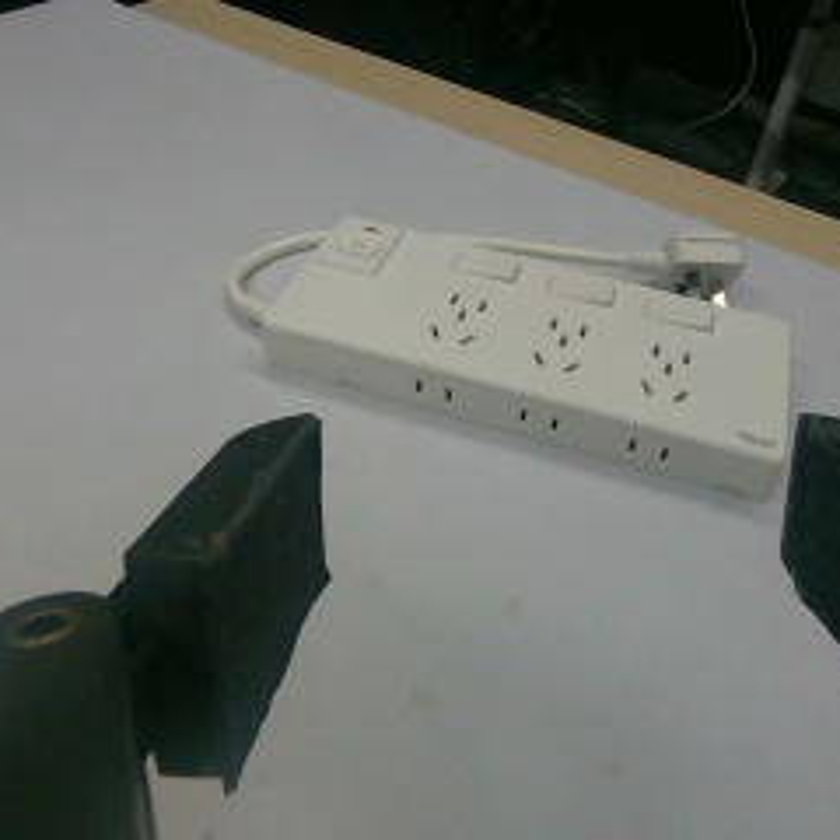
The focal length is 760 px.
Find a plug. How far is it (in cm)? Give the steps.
Position in the image: (705, 253)
Edge pixels: (670, 269), (740, 269)
Size in pixels = 740 - 670 = 70 px
Real size ~ 3.4 cm
Depth = focal length * real size / size in pixels = 760 * 3.4 / 70 = 36.9 cm
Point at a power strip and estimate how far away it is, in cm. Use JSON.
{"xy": [624, 372], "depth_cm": 30.4}
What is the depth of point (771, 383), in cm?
30.7
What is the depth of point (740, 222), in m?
0.478
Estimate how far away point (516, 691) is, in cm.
23.5
